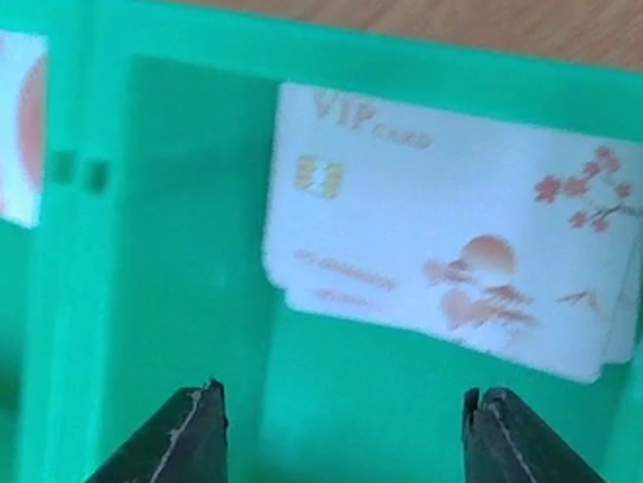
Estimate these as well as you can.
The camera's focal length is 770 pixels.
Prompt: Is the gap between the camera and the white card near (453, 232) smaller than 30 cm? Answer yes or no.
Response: yes

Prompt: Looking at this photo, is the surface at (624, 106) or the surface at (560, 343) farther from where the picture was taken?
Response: the surface at (560, 343)

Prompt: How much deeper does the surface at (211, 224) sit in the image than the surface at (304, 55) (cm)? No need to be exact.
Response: 5 cm

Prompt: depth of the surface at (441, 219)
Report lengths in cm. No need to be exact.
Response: 18 cm

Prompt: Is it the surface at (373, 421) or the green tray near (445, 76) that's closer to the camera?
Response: the green tray near (445, 76)

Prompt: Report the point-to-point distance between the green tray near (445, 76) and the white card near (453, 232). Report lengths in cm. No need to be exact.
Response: 7 cm

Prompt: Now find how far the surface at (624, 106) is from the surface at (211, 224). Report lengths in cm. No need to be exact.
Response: 10 cm

